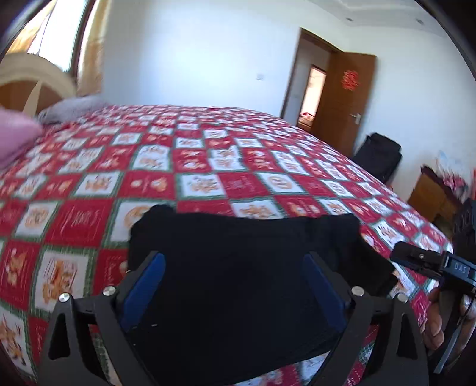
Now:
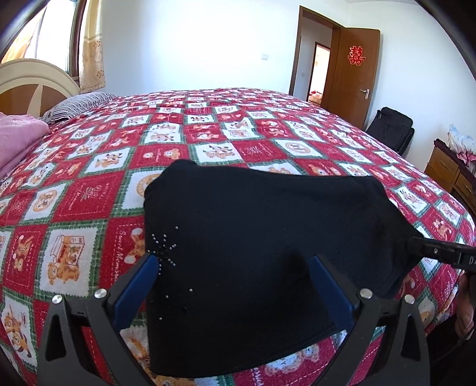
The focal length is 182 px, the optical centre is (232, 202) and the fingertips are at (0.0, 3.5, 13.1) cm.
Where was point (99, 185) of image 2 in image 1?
[89, 211]
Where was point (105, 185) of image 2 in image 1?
[94, 212]
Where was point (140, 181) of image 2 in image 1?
[128, 213]
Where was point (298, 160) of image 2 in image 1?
[279, 197]
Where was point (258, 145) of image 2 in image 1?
[242, 179]
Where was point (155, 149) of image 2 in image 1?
[143, 177]
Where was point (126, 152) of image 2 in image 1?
[116, 176]
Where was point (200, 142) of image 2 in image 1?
[186, 172]
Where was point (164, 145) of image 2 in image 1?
[152, 173]
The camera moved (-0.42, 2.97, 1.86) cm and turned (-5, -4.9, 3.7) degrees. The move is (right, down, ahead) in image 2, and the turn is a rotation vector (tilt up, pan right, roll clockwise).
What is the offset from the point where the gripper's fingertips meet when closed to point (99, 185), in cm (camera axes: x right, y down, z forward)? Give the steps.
Same point in image 1: (89, 211)
Lens distortion: too large to triangulate
Depth by eye ~ 19.6 cm
Right of the camera ~ -17.8 cm
Down from the camera ~ -2.3 cm
From the fingertips = (right, down, depth) - fingertips = (-17.8, -2.3, 19.6) - (0.0, 3.5, 13.1) = (-17.8, -5.8, 6.5) cm
Would the fingertips close on that exact spot? no
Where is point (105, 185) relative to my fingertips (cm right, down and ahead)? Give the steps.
Same point in image 1: (94, 212)
Lens distortion: too large to triangulate
Depth by eye ~ 19.7 cm
Right of the camera ~ -16.7 cm
Down from the camera ~ -2.2 cm
From the fingertips = (right, down, depth) - fingertips = (-16.7, -2.2, 19.7) - (0.0, 3.5, 13.1) = (-16.7, -5.7, 6.6) cm
Would the fingertips close on that exact spot? no
